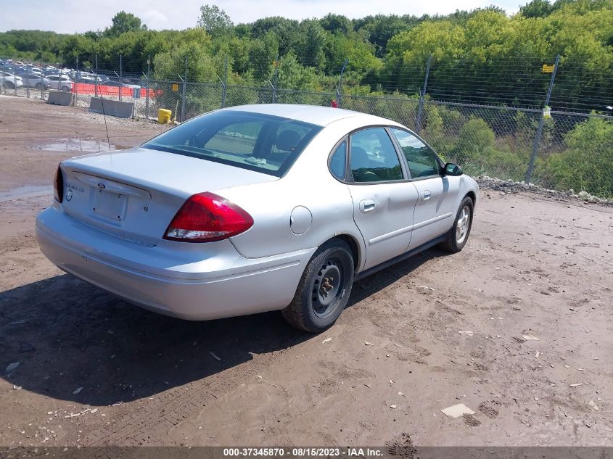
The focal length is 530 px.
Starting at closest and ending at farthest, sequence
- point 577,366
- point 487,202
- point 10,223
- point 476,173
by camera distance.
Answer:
point 577,366 → point 10,223 → point 487,202 → point 476,173

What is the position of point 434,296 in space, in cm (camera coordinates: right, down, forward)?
(121, 63, 500)

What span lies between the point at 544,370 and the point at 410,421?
132 centimetres

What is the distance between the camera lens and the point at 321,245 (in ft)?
12.3

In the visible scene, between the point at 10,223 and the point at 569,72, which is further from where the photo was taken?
the point at 569,72

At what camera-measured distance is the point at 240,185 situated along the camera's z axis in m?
3.28

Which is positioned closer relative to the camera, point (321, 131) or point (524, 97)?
point (321, 131)

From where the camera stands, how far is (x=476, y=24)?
3972 centimetres

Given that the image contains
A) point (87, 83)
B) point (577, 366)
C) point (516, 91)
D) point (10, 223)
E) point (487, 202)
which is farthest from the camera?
point (87, 83)

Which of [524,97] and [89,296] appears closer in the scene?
[89,296]

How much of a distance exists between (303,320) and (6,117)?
19.3 m

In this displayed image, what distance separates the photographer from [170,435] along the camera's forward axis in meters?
2.76

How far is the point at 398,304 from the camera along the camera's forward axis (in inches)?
187

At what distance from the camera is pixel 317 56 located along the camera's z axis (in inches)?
2429

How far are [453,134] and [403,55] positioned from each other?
25.7 m

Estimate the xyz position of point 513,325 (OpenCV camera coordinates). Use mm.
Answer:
(1760, 815, 4508)

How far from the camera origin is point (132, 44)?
62.9 metres

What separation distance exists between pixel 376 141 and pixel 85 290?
2764mm

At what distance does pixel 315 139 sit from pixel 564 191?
9.50 meters

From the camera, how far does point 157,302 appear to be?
3.10m

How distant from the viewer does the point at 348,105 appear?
735 inches

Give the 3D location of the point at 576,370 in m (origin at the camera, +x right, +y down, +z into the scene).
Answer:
(1.95, 1.02, 3.83)

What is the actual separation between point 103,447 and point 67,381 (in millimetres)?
658
